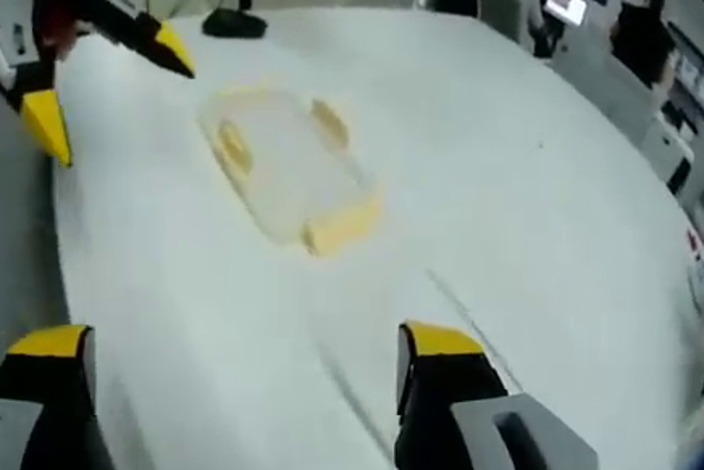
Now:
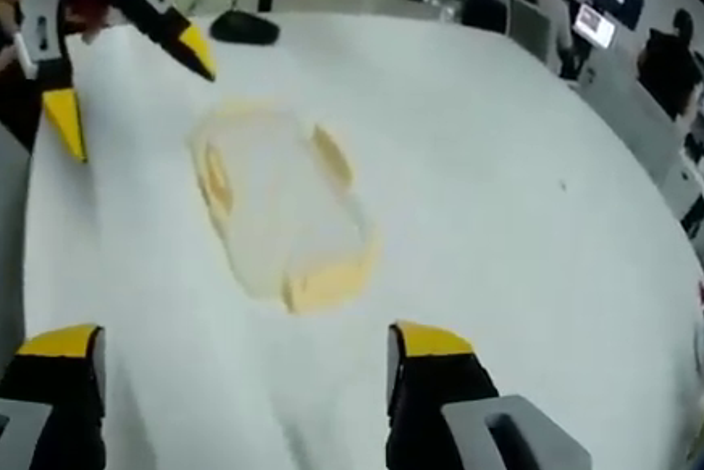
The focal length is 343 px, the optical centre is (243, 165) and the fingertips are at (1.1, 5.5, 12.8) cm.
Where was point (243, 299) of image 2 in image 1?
[268, 245]
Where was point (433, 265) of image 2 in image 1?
[430, 214]
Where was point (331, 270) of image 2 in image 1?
[343, 218]
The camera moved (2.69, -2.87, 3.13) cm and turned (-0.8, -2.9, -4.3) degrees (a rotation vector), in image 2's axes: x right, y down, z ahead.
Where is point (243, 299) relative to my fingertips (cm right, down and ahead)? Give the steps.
Match in image 1: (268, 245)
Lens distortion: too large to triangulate
Depth by eye ≈ 20.5 cm
Right of the camera ≈ 0.0 cm
Down from the camera ≈ 8.5 cm
From the fingertips = (right, down, depth) - fingertips = (0.0, 8.5, 20.5) - (1.1, 5.5, 12.8) = (-1.1, 3.0, 7.7) cm
Would the fingertips close on that exact spot? no
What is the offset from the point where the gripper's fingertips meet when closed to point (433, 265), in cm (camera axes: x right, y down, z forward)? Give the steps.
Match in image 1: (430, 214)
Lens distortion: too large to triangulate
Depth by eye ≈ 22.9 cm
Right of the camera ≈ 14.8 cm
Down from the camera ≈ 7.8 cm
From the fingertips = (right, down, depth) - fingertips = (14.8, 7.8, 22.9) - (1.1, 5.5, 12.8) = (13.7, 2.3, 10.1) cm
Would the fingertips close on that exact spot? no
